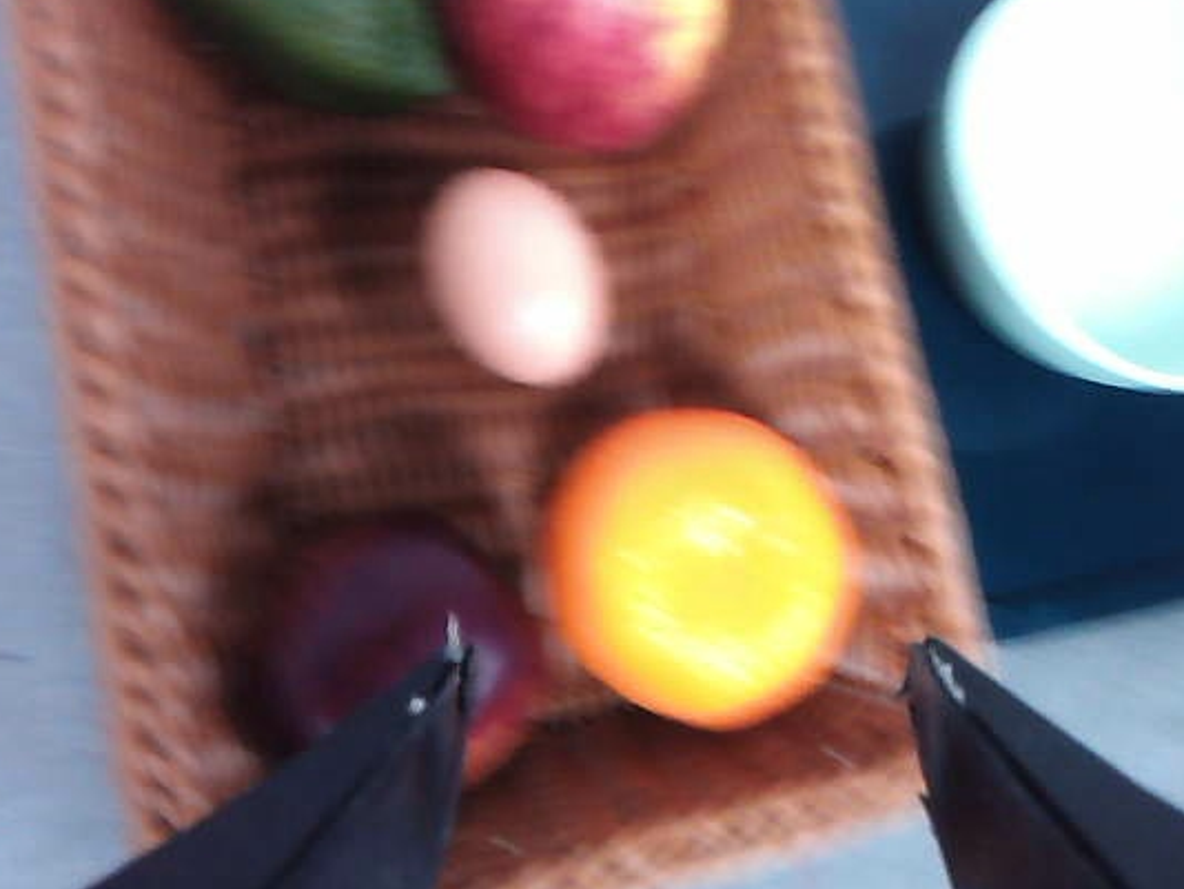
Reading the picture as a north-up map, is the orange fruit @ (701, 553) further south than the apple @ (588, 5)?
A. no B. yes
B
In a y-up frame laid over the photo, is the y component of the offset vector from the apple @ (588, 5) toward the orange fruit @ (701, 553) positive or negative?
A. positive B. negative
B
